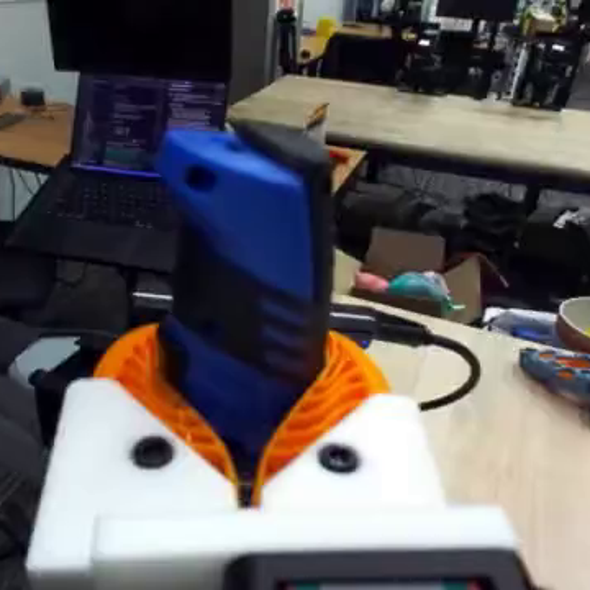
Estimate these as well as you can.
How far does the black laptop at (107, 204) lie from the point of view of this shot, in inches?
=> 44.1
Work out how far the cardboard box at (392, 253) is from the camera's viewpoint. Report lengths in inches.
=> 47.7
